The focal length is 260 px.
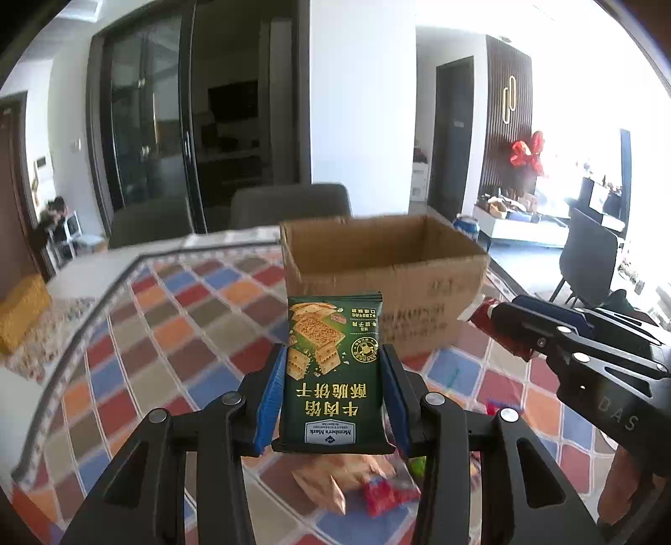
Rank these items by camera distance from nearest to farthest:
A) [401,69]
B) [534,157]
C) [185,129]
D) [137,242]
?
[137,242], [401,69], [185,129], [534,157]

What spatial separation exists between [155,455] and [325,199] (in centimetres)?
76.7

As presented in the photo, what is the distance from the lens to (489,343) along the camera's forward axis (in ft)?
1.128

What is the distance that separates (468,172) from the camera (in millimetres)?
2351

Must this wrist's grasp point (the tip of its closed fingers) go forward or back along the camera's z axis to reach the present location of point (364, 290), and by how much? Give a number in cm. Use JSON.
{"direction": "forward", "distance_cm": 10.9}

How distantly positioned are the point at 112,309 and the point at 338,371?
1.850 ft

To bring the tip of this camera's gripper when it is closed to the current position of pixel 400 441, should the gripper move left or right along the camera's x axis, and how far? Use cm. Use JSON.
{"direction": "right", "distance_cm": 2.3}

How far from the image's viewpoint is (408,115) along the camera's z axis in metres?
1.194

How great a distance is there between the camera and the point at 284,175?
151.6 cm

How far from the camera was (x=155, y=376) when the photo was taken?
0.291m

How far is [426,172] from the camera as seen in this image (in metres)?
3.255

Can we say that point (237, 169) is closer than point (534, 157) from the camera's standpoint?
No

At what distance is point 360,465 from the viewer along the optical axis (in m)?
0.178

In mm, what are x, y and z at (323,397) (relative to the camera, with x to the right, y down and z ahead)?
(-3, 47, 101)

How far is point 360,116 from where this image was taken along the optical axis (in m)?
1.183

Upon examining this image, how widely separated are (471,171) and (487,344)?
2.639 meters

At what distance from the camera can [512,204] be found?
6.408ft

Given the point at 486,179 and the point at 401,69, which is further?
the point at 486,179

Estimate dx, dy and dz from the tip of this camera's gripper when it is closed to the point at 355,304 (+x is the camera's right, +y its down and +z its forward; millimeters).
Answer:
(11, -25, -4)

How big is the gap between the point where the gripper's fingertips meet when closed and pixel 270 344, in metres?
0.247

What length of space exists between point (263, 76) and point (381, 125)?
806 mm

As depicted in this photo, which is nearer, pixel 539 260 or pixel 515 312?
pixel 515 312

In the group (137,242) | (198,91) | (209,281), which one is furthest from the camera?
(198,91)

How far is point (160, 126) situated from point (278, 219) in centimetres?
129.3

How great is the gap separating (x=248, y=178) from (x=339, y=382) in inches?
134.27

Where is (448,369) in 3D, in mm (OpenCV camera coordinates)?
(158, 115, 312)

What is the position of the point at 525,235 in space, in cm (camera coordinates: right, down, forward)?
(197.8, -50.9, 206.1)
